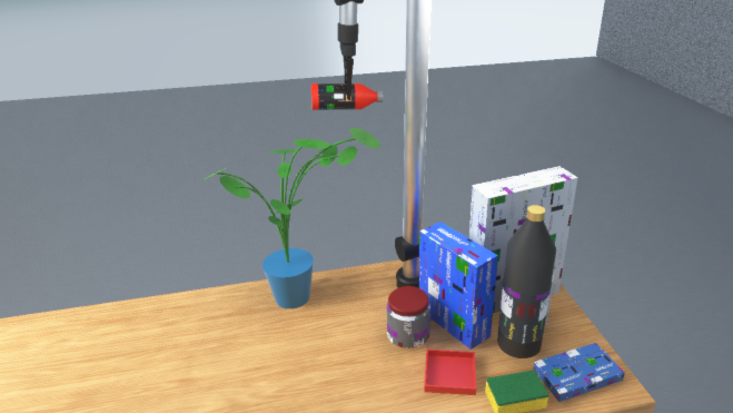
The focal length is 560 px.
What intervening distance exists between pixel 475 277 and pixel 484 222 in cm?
11.7

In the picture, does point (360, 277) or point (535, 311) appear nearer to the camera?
point (535, 311)

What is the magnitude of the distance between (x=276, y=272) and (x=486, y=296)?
44.2cm

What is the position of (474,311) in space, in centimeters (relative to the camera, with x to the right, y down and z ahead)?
(20.6, 20.0, 104.9)

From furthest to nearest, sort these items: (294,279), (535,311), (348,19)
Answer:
(348,19)
(294,279)
(535,311)

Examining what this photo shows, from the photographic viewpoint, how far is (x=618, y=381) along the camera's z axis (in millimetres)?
1004

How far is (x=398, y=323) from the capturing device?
3.534ft

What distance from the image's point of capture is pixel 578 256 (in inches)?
104.27

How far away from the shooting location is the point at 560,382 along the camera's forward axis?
3.233 ft

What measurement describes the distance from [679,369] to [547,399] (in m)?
1.378

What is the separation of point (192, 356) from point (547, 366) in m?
0.687

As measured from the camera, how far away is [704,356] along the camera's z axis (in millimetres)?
2048

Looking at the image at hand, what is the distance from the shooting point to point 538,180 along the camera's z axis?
1.082 m

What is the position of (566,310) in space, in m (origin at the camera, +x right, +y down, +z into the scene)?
(0.436, 0.226, 1.185)

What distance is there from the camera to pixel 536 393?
37.42 inches

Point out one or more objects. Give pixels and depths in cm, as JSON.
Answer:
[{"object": "jar", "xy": [408, 317], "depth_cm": 106.8}, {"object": "sponge", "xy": [516, 393], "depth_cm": 95.3}, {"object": "bottle", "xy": [526, 286], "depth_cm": 98.4}, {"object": "tray", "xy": [449, 372], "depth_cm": 104.5}]

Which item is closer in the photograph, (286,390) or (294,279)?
(286,390)

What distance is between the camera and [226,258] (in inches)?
108.81
